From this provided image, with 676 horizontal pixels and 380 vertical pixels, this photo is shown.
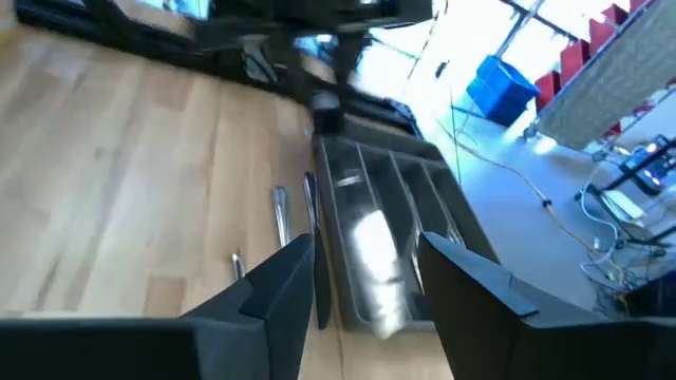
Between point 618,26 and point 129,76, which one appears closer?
point 129,76

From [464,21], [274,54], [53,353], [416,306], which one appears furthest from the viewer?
[464,21]

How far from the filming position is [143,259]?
310mm

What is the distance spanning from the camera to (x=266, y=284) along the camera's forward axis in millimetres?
68

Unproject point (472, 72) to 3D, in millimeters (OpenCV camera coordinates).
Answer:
(1462, -1291, 3697)

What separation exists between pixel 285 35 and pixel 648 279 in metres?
3.008

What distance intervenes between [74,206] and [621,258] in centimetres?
319.9

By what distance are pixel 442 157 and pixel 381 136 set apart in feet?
0.383

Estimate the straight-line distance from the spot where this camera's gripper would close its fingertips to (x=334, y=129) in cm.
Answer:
20.5

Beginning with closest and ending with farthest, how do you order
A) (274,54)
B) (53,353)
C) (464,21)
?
(53,353) → (274,54) → (464,21)

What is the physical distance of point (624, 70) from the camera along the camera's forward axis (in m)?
2.957

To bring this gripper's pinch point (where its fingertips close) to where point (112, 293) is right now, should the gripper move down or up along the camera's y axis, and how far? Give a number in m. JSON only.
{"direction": "down", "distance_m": 0.066}

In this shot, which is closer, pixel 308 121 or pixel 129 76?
pixel 129 76

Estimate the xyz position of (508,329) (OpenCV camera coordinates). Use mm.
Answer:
(31, 25, 61)

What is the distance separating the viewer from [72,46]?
46.0cm

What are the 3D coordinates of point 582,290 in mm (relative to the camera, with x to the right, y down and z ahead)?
(1451, 590, 2010)

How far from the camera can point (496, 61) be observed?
3.316 m

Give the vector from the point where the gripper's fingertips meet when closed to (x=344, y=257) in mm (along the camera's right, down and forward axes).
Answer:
(-3, 49, 242)

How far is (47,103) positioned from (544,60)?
4.176 metres

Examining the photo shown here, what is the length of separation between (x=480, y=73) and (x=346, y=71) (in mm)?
3644

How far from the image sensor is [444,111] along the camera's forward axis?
304.6 cm

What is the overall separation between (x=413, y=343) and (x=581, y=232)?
277.7cm

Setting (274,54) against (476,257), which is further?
(274,54)

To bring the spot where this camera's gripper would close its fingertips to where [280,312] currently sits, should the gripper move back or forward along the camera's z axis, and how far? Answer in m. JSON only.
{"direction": "back", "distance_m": 0.048}

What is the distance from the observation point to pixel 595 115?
3.298 meters

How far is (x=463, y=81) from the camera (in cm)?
374.8

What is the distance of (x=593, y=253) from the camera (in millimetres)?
2397
